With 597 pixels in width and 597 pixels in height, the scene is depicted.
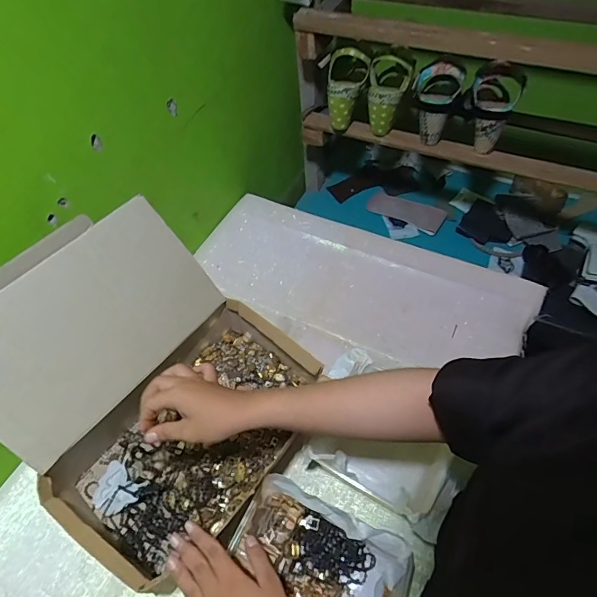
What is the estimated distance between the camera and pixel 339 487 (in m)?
0.572

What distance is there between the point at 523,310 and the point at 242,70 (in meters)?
0.670

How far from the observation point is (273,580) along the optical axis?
41.8cm

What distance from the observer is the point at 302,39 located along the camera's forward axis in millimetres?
740

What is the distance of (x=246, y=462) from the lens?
1.876 feet

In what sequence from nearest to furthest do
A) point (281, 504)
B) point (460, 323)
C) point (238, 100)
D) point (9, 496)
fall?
1. point (281, 504)
2. point (9, 496)
3. point (460, 323)
4. point (238, 100)

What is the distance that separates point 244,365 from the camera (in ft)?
2.134

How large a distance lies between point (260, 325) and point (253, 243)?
0.836ft

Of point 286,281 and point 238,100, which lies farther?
point 238,100

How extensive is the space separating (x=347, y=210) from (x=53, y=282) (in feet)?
2.433

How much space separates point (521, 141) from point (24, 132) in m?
0.843

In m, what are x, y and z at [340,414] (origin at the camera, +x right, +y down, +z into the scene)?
(0.042, 0.115, 0.419)

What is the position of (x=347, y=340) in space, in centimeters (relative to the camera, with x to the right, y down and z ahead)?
(8.3, 7.0, 71.3)

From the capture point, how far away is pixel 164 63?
0.622 metres

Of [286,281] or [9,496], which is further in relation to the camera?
[286,281]

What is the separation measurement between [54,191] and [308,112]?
1.816 ft

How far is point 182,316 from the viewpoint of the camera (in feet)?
1.973

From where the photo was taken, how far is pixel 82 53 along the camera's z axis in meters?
0.501

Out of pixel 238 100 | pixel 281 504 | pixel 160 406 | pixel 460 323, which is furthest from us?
pixel 238 100

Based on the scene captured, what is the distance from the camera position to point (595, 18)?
2.022 feet

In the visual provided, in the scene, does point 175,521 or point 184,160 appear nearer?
point 175,521

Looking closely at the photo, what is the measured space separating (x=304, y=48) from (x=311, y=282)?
1.388 ft

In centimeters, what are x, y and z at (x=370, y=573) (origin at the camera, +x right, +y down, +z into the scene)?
(8.6, 33.1, 50.7)
